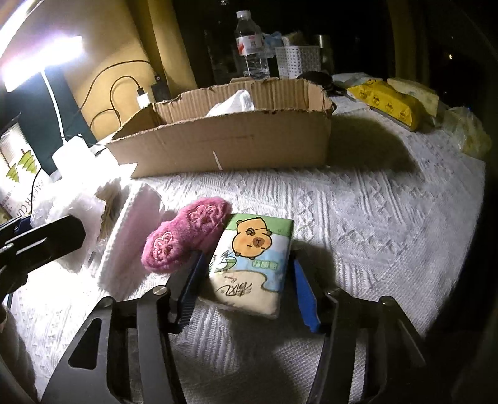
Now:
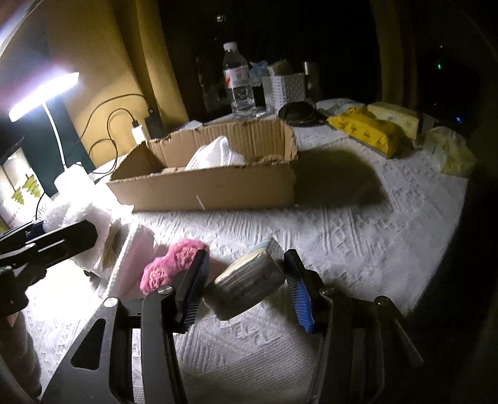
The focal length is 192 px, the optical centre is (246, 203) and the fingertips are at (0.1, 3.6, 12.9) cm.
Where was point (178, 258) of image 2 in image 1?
[193, 218]
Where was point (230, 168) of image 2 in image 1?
[257, 114]
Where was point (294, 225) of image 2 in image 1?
[328, 186]
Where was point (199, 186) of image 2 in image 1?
[216, 139]
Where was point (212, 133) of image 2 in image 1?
[227, 92]
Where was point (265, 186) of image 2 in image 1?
[295, 139]
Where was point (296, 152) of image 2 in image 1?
[331, 103]
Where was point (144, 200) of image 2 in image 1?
[149, 159]
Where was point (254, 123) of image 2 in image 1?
[275, 81]
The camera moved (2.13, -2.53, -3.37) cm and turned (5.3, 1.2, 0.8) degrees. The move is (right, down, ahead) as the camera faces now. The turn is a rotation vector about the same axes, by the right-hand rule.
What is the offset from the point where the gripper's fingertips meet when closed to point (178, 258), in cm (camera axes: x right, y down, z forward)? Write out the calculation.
Match in image 1: (193, 218)
Lens distortion: too large to triangulate
Estimated depth ≈ 15.6 cm
Right of the camera ≈ -5.9 cm
Down from the camera ≈ 4.8 cm
Offset = (right, down, depth) - fingertips = (-5.9, 4.8, 15.6) - (0.1, 3.6, 12.9) = (-6.0, 1.2, 2.7) cm
Between the fingers? no
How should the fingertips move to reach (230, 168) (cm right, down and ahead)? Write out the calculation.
Match in image 1: (257, 114)
Lens distortion: too large to triangulate
Estimated depth ≈ 18.6 cm
Right of the camera = (x - centre x) · depth / focal length = (230 - 246) · 18.6 / 192 = -1.6 cm
Down from the camera = (y - centre y) · depth / focal length = (168 - 203) · 18.6 / 192 = -3.4 cm
Offset = (right, down, depth) - fingertips = (-1.6, -3.4, 18.6) - (0.1, 3.6, 12.9) = (-1.7, -7.0, 5.7) cm
Between the fingers? no
